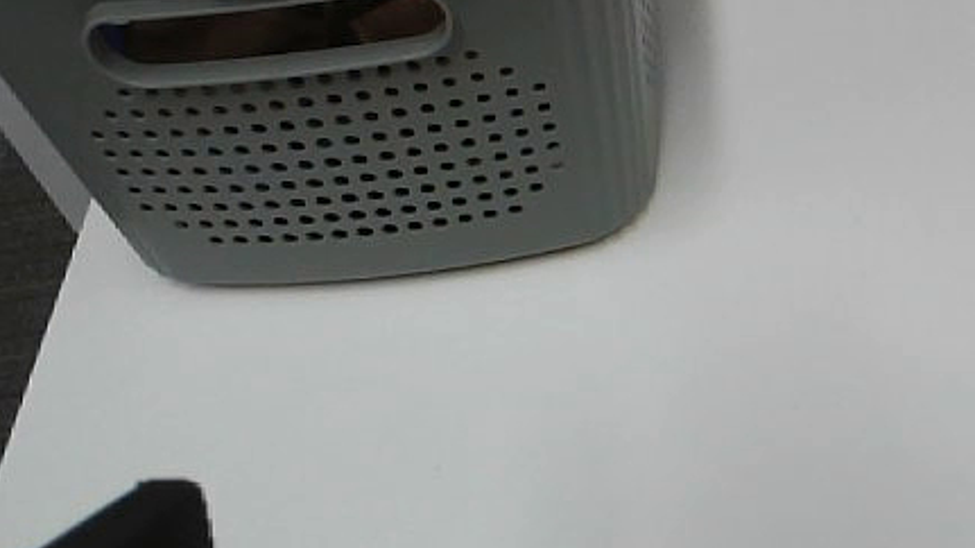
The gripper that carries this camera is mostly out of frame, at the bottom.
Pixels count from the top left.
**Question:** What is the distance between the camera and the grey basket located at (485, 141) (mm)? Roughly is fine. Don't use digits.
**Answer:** Four hundred twenty millimetres.

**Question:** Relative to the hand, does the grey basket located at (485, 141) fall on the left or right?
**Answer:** Left.

